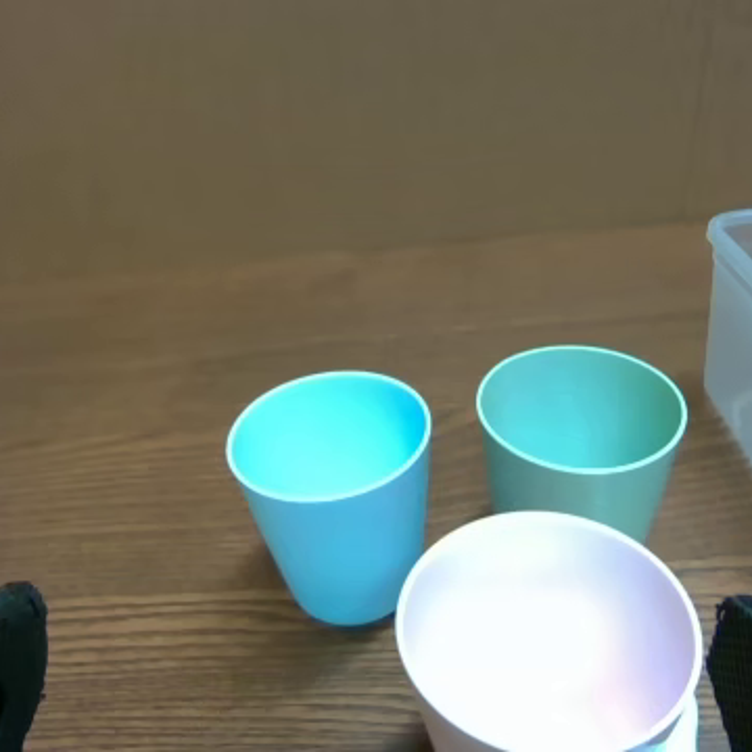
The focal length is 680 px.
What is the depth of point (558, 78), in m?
0.523
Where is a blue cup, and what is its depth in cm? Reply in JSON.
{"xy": [329, 437], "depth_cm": 29.0}
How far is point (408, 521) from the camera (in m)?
0.250
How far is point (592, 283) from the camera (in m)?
0.507
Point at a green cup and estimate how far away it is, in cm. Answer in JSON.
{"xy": [583, 414], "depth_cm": 29.4}
